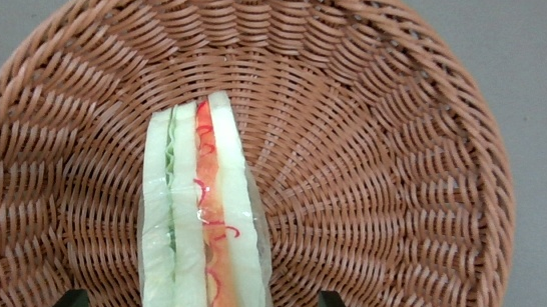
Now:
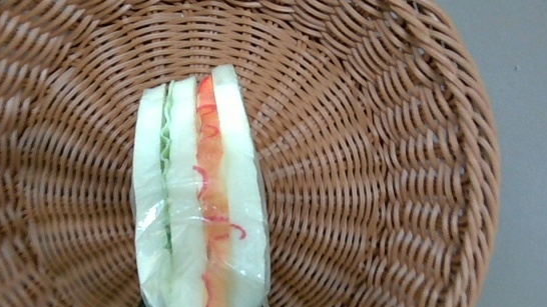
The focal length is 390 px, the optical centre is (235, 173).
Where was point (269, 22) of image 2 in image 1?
[305, 69]
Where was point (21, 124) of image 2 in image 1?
[68, 152]
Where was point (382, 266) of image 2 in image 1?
[399, 297]
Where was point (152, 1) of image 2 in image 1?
[199, 45]
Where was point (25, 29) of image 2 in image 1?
[84, 68]
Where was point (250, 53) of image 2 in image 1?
[287, 97]
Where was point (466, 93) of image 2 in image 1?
[486, 147]
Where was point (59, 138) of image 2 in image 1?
[103, 166]
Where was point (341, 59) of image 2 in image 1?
[369, 105]
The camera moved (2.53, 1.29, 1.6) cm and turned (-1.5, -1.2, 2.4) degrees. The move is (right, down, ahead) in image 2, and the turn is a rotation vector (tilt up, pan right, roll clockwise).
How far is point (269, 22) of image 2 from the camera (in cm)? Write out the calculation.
In image 1: (305, 69)
Lens distortion: small
Without the rotation = (305, 69) rotated by (1.5, 1.2, -2.4) degrees = (309, 55)
Parallax in x = 309 − 269 = 40 px
Pixels from centre = 309 − 235 = 74 px
Depth = (focal length × move right − pixels from centre × move ahead) ÷ parallax = (390 × 2.53 − 74 × 1.6) ÷ 40 = (986.7 − 118.4) ÷ 40 = 868.3 ÷ 40 = 21.7 cm
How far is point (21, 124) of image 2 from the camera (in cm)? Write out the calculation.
In image 1: (68, 152)
Lens distortion: small
Without the rotation = (68, 152) rotated by (1.5, 1.2, -2.4) degrees = (76, 149)
Parallax in x = 76 − 21 = 55 px
Pixels from centre = 76 − 235 = -159 px
Depth = (focal length × move right − pixels from centre × move ahead) ÷ parallax = (390 × 2.53 − (-159) × 1.6) ÷ 55 = (986.7 − (-254.4)) ÷ 55 = 1241.1 ÷ 55 = 22.6 cm
